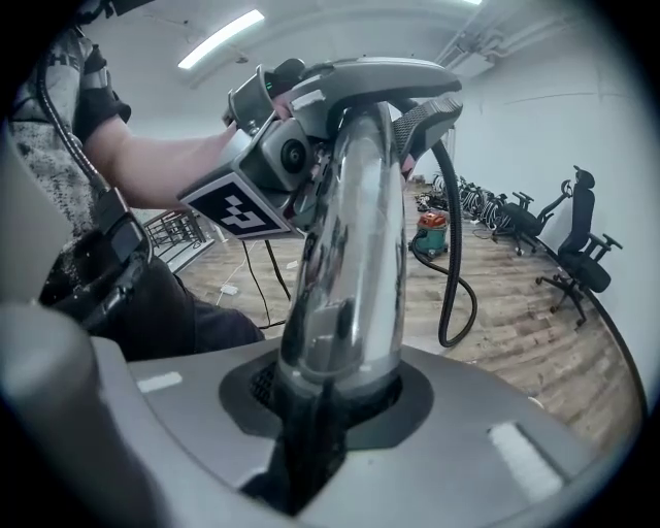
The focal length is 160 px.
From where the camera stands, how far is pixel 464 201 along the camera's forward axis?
237.4 centimetres

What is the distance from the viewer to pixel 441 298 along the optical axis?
1.044 m

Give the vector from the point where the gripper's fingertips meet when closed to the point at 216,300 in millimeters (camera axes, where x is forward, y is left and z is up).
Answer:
(1273, 1176, -383)

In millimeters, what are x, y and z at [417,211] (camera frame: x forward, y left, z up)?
(2544, -1580, 850)

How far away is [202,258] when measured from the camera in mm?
2308

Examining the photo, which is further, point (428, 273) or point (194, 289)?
point (194, 289)

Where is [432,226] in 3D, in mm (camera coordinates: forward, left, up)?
(1301, -971, 307)

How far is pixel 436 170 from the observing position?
3872 mm

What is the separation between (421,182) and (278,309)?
5.049 m

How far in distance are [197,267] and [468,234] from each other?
4077 mm

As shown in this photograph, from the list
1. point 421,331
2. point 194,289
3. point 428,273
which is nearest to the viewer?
point 421,331

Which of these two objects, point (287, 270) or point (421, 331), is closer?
point (421, 331)

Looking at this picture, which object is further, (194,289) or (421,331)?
(194,289)

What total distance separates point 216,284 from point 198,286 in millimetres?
320

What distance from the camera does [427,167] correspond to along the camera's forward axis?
3950mm

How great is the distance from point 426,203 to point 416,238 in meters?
1.610

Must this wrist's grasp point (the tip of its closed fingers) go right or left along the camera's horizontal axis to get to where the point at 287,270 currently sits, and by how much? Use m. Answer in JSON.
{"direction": "left", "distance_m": 0.456}

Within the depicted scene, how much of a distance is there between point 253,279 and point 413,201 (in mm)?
3388

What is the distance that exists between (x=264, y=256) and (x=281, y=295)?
85.3 centimetres

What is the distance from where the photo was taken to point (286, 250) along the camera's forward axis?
2045 millimetres

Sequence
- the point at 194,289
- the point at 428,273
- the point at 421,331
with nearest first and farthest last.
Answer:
the point at 421,331 → the point at 428,273 → the point at 194,289

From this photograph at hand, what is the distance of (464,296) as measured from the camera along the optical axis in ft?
3.273

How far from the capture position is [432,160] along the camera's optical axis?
3.766 m

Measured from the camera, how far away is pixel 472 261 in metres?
1.290

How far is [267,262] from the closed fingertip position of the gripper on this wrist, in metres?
1.912

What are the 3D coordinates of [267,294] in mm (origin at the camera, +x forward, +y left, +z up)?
(1386, 585, -336)
